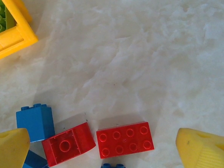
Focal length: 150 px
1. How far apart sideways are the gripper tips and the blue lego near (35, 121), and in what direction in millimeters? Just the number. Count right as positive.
-79
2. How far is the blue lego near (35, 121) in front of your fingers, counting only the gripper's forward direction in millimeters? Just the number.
68
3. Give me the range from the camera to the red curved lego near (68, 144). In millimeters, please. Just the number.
179
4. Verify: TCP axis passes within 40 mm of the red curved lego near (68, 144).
No
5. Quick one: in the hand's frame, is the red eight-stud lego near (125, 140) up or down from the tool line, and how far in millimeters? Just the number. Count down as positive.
66
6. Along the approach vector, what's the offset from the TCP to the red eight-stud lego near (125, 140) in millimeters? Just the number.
57
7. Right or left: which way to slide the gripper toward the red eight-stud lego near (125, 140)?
right
